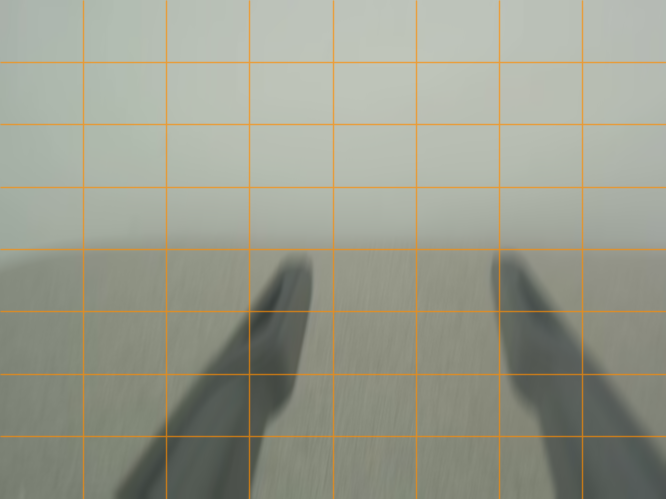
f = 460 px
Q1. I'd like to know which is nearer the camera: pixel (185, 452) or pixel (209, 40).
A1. Pixel (185, 452)

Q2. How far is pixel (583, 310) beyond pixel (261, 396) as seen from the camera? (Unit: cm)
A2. About 25.0 cm

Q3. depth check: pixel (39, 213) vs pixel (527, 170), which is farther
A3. Pixel (39, 213)

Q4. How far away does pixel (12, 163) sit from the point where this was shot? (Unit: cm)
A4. About 66.9 cm

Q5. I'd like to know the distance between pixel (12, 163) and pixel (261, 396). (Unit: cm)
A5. About 72.4 cm

